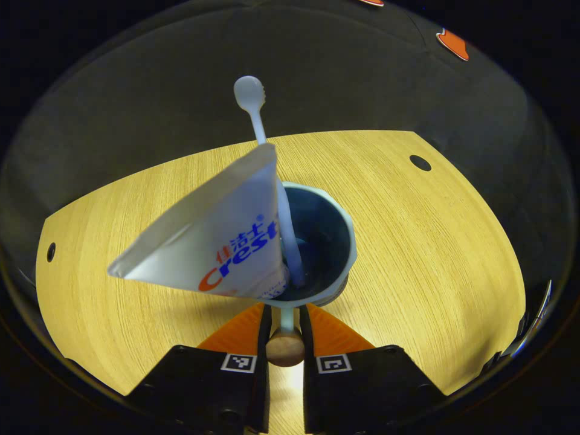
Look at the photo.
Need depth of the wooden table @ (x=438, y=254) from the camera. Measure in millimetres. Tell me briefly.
From where the picture was taken, the wooden table @ (x=438, y=254) is about 277 millimetres away.

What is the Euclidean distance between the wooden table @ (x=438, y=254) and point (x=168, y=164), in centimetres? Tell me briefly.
The straight-line distance between the wooden table @ (x=438, y=254) and point (x=168, y=164) is 61.3 centimetres.

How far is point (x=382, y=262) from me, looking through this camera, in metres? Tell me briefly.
Point (x=382, y=262) sits 0.269 metres from the camera.

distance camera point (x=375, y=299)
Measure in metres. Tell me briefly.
In this image, the depth of point (x=375, y=299) is roughly 0.236 metres.

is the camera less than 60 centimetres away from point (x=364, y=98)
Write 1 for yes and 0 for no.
1

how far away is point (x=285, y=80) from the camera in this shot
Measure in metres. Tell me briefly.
In this image, the depth of point (x=285, y=80) is roughly 0.281 metres.

